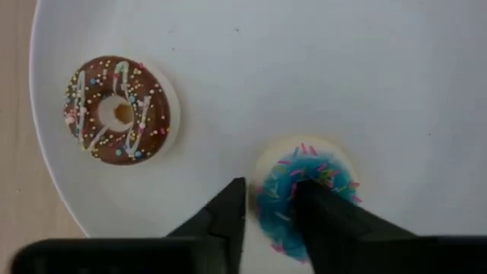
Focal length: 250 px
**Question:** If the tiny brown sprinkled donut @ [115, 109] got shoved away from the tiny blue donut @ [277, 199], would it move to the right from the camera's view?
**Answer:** No.

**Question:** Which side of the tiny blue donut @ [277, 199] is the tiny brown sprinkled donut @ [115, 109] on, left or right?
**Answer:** Left.

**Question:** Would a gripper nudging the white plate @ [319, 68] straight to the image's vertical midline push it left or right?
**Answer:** Left.

